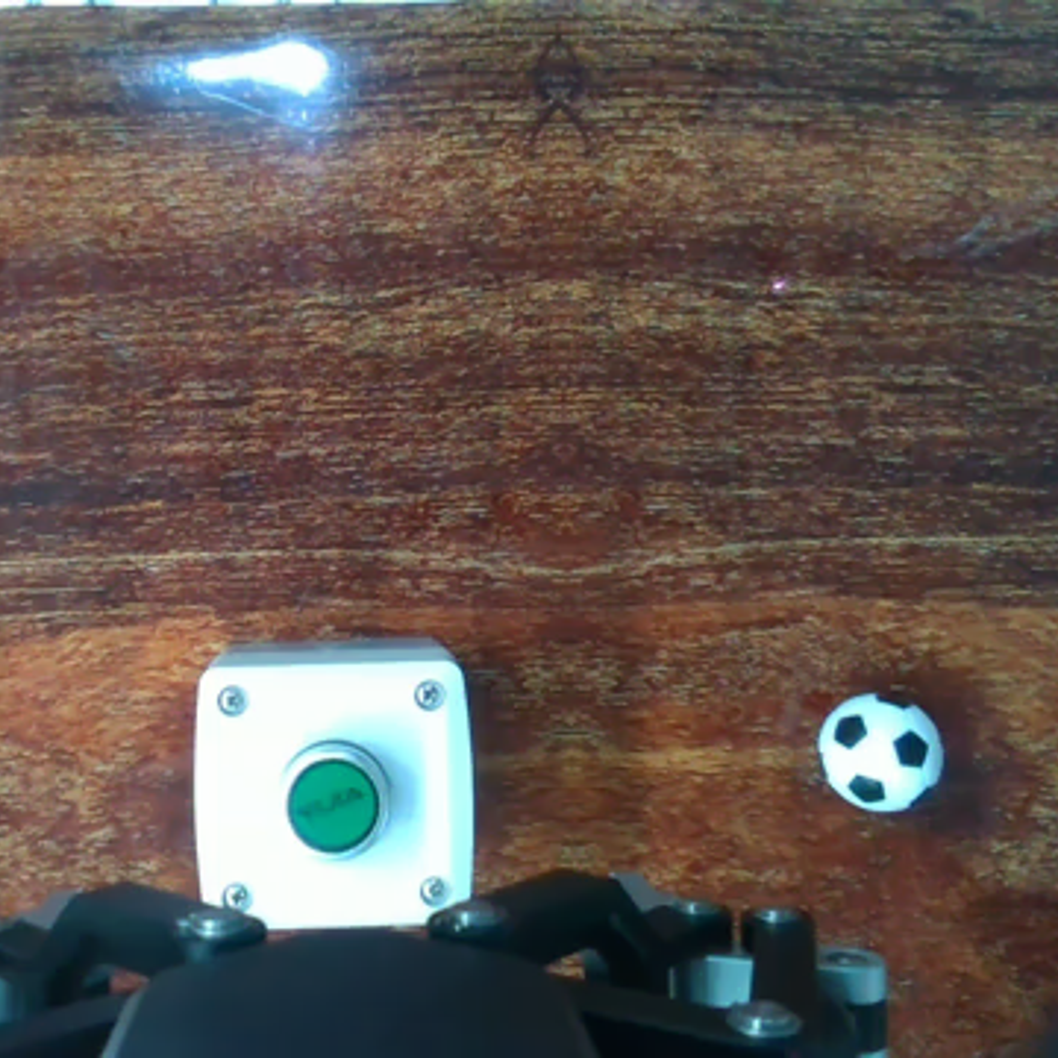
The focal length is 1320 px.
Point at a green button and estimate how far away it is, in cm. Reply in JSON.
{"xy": [333, 792], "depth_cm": 33.6}
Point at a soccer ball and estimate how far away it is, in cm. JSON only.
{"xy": [880, 745], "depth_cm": 39.1}
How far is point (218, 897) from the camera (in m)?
0.347
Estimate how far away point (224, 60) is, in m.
0.420
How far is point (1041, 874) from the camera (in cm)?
42.5
